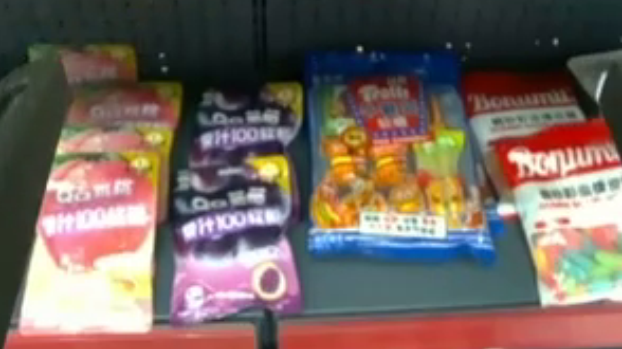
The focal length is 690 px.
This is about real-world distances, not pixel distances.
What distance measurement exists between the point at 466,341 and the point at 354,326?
0.099 metres

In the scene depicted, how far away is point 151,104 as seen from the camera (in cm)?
68.8

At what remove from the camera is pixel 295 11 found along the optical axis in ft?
2.271

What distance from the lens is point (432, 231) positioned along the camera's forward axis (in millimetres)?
602

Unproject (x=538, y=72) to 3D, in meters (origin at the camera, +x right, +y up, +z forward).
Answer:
(0.247, 0.110, 0.747)

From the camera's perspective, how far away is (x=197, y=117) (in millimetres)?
688

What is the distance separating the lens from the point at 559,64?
0.770m

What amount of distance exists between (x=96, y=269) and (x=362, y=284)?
226 millimetres

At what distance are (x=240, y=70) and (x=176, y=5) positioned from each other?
10.0 centimetres

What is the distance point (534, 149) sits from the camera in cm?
64.7

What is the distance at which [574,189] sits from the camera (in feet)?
2.064

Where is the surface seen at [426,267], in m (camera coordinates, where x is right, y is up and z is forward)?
(0.100, -0.080, 0.608)

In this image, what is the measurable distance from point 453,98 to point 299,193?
18.6cm

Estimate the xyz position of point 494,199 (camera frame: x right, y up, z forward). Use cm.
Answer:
(16.9, -2.3, 64.5)

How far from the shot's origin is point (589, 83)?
2.323 ft

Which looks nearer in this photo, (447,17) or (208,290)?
(208,290)

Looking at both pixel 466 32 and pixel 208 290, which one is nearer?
pixel 208 290

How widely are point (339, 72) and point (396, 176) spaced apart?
13.5 cm

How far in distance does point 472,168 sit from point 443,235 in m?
0.084

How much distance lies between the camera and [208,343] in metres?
0.581
